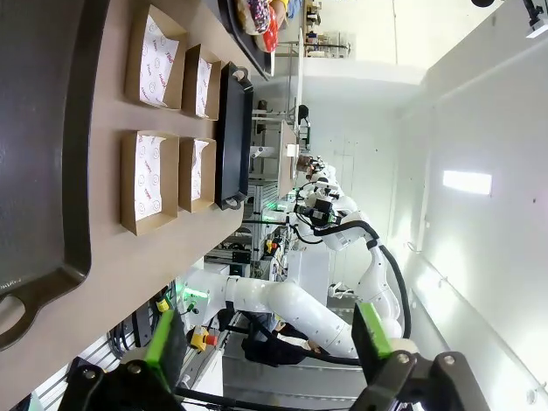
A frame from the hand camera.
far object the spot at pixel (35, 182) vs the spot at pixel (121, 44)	the spot at pixel (121, 44)
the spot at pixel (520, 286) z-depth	1.82m
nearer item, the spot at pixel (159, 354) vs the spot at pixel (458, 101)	the spot at pixel (159, 354)
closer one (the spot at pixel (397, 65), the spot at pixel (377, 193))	the spot at pixel (397, 65)
